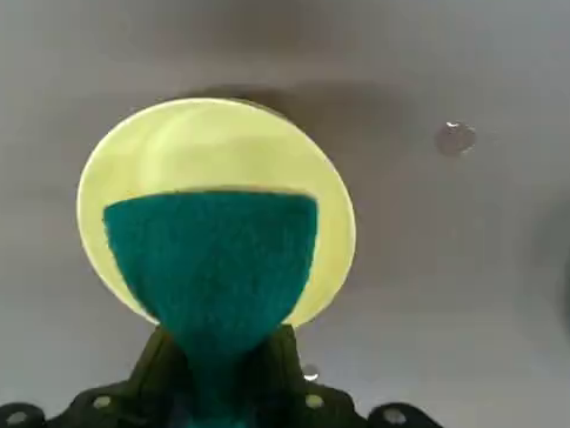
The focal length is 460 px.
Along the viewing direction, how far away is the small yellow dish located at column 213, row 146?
21.2 centimeters or so.
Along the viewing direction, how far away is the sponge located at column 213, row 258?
12.0 centimeters or so.
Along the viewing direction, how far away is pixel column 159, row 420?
10.5 centimeters or so.
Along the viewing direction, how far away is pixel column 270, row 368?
11.5 centimeters or so.
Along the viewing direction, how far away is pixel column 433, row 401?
29.7 centimeters or so.
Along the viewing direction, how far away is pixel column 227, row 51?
19.9 centimeters or so.
